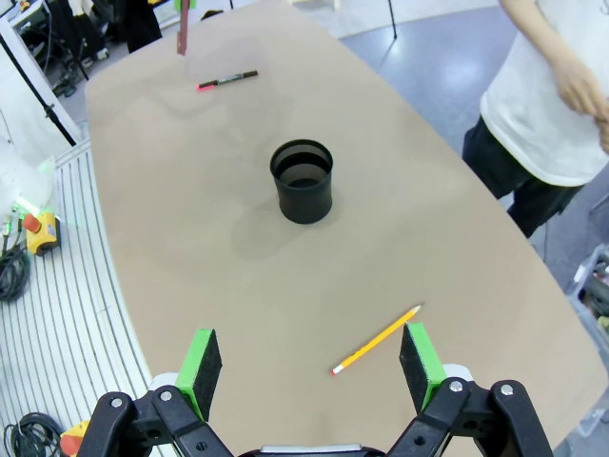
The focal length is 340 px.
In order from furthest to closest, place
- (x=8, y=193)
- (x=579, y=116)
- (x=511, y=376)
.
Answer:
1. (x=8, y=193)
2. (x=579, y=116)
3. (x=511, y=376)

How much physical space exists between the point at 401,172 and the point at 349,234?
0.143 m

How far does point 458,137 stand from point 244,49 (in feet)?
4.786

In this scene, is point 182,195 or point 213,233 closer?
point 213,233

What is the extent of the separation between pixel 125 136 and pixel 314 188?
0.453 m

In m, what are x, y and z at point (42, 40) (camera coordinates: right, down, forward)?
(-2.517, -1.895, 2.218)

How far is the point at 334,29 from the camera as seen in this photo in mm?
2271

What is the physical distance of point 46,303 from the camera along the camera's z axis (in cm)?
62.7

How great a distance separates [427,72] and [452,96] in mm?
258

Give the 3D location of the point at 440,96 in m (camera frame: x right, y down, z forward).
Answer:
(0.839, -0.875, 1.910)

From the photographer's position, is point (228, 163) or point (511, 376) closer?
point (511, 376)

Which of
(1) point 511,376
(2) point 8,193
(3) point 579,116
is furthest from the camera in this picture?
(2) point 8,193

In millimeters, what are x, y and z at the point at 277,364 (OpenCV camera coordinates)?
(-36, 166, 435)

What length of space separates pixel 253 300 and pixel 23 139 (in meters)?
1.971

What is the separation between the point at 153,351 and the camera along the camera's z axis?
1.470ft

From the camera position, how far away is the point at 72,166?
791 millimetres

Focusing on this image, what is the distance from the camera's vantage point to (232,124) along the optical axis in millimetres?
616

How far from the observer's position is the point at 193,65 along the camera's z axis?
2.333 feet

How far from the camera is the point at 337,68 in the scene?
0.668 m

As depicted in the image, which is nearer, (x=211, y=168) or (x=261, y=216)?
(x=261, y=216)

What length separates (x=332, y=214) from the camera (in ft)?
1.712

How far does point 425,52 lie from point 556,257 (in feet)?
5.323

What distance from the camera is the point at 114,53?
2374 mm
